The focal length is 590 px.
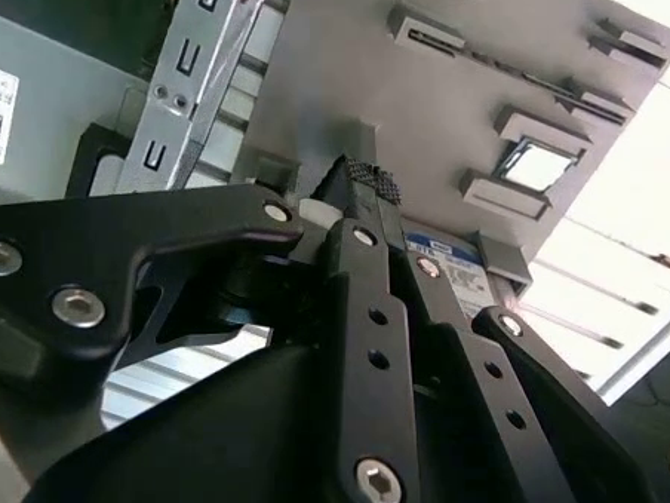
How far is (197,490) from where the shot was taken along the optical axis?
0.064 metres

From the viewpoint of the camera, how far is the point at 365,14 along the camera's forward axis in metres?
0.327

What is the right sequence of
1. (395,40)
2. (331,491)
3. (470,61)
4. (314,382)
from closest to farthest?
(331,491) < (314,382) < (395,40) < (470,61)

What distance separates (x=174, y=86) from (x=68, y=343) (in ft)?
0.443

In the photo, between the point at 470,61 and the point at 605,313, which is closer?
the point at 470,61

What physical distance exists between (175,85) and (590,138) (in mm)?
277

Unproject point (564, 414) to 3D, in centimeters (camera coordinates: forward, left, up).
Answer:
(10.7, -4.1, -2.9)

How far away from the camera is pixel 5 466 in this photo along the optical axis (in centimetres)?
6.6

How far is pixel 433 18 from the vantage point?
327mm

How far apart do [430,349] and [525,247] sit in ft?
1.071

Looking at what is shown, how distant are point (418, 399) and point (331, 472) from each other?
3.5cm

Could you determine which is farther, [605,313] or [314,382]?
[605,313]

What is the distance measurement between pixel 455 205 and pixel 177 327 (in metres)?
0.313

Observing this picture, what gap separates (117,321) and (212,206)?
3.7cm

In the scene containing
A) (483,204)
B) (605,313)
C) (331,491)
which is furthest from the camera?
(605,313)

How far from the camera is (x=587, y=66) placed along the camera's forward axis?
342mm

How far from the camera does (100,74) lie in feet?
0.646

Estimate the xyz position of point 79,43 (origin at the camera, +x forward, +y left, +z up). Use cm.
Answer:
(19.6, 8.8, 7.2)

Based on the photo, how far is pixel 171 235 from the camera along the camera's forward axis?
9.5 cm

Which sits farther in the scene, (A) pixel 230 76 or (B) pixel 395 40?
(A) pixel 230 76

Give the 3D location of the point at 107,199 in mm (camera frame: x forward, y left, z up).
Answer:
(95, 37, 8)

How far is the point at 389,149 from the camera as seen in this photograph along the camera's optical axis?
1.226ft

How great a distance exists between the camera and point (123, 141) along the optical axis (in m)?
0.206
